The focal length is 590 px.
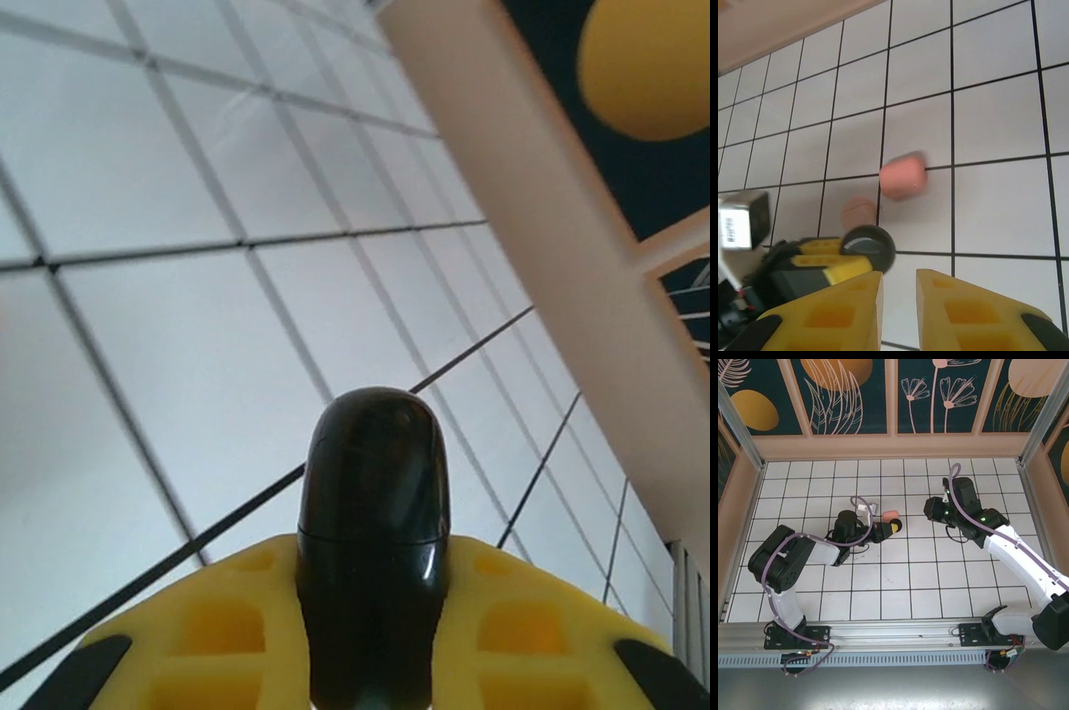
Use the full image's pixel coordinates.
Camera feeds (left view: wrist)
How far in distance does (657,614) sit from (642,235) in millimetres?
369

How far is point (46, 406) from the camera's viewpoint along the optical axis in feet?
0.544

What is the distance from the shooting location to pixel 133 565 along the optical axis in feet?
0.540

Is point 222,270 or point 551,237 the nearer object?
point 222,270

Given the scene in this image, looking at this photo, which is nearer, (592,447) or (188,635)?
(188,635)

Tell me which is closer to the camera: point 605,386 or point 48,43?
point 48,43

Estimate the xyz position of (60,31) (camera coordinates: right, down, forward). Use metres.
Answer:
(-0.120, -0.132, 0.239)

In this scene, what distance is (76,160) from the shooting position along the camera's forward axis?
0.215m

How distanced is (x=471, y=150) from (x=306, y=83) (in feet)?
1.027

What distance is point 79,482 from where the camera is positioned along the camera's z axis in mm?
163

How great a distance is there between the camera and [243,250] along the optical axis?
0.268 meters

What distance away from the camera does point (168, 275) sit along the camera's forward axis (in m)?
0.225

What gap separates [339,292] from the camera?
1.038 feet

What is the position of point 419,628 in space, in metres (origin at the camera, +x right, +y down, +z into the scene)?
(0.008, 0.034, 0.072)

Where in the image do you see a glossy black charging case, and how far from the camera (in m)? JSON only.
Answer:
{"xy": [373, 460], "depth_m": 0.076}

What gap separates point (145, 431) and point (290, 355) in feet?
0.283

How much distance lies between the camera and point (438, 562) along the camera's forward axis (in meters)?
0.075

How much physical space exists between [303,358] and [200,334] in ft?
0.187
